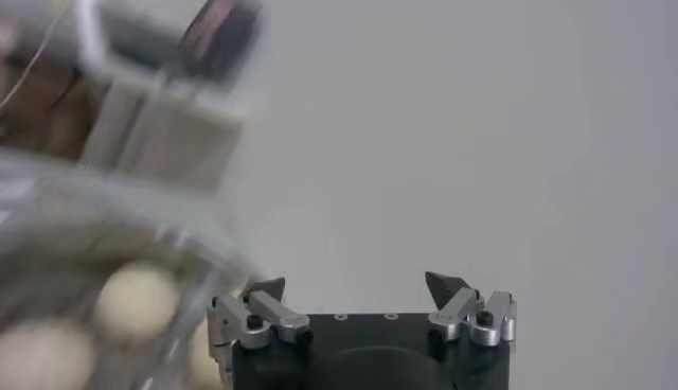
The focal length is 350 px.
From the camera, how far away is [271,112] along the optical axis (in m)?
0.841

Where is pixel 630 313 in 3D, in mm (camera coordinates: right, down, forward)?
(281, 111, 339)

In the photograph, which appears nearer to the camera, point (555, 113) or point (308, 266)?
point (555, 113)

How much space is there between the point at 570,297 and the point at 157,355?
43.3 centimetres

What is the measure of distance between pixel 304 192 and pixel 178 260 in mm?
329

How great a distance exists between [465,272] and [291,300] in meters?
0.333

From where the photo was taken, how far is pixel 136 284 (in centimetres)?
35.7

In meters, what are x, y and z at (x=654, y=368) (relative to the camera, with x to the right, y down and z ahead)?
(0.286, 0.155, 0.321)

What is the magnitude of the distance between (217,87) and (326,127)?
0.501m

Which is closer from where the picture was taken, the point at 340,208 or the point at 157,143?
the point at 340,208

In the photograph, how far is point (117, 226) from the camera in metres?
0.357

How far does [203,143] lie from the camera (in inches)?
41.18

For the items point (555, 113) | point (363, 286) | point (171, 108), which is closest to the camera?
point (555, 113)

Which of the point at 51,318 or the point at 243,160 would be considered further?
the point at 243,160

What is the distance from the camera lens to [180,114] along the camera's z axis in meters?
1.210

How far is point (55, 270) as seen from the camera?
13.13 inches

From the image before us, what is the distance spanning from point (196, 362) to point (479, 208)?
1.253ft

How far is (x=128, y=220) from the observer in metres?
0.370

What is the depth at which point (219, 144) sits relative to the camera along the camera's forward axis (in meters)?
0.978

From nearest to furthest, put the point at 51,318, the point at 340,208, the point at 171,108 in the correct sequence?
the point at 51,318 → the point at 340,208 → the point at 171,108

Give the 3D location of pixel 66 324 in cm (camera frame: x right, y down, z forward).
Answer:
(-25.6, 11.6, 32.3)

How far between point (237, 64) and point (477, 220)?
841 millimetres

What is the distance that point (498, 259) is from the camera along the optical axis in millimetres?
434
